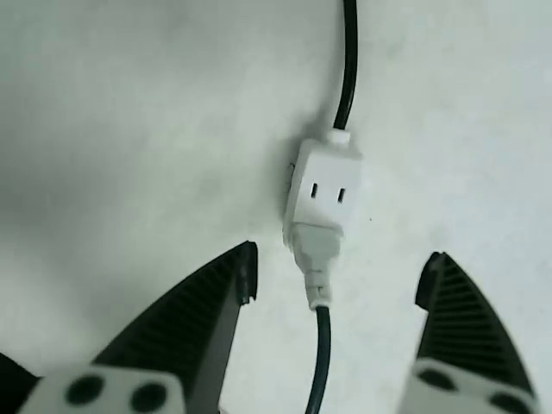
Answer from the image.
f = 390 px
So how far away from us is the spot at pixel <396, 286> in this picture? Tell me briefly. 21.8 centimeters.
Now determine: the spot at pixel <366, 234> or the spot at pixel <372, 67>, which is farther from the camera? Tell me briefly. The spot at pixel <366, 234>, by depth.
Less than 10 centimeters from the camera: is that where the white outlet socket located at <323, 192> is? No.
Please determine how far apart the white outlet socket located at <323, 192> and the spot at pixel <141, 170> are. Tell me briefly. Around 8.8 centimeters, point to point.
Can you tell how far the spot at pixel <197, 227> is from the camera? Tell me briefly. Roughly 20.2 centimeters.
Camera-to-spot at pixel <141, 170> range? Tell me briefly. 19.1 centimeters.
